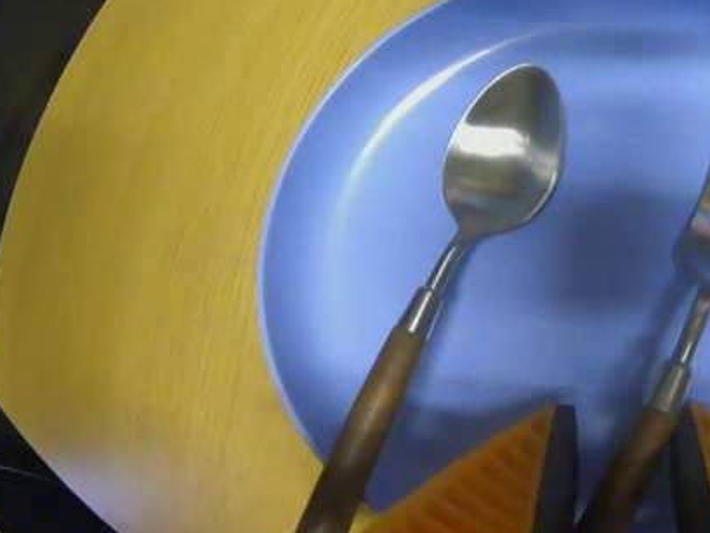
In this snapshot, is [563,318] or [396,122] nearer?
[563,318]

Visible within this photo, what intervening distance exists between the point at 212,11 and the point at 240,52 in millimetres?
66

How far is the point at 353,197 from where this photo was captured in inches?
7.85

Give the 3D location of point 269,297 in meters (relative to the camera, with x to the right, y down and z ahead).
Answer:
(-0.029, 0.012, 0.191)

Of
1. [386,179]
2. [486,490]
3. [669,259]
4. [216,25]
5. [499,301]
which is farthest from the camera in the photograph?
[216,25]

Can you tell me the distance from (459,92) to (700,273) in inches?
4.23

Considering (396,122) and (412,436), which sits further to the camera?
(396,122)

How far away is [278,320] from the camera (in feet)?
0.625

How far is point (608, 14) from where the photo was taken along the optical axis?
0.523 feet

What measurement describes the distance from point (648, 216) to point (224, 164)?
0.186m

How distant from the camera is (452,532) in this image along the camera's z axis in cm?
9.8

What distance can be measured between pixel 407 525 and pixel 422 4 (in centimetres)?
21.8

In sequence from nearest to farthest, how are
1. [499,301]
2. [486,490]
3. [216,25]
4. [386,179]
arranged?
[486,490], [499,301], [386,179], [216,25]

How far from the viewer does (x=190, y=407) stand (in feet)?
0.797

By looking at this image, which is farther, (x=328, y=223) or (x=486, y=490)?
(x=328, y=223)

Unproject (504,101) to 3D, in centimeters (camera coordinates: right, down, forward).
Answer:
(4.6, -6.1, 17.3)

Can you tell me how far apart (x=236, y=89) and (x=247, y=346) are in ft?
0.447

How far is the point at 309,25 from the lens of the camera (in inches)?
10.02

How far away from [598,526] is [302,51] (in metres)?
0.241

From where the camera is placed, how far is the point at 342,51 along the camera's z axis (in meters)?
0.236

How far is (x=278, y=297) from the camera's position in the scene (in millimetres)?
192

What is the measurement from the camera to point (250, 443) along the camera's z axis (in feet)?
0.723

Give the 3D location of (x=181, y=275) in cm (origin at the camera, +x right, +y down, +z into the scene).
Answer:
(-8.3, 0.7, 25.7)
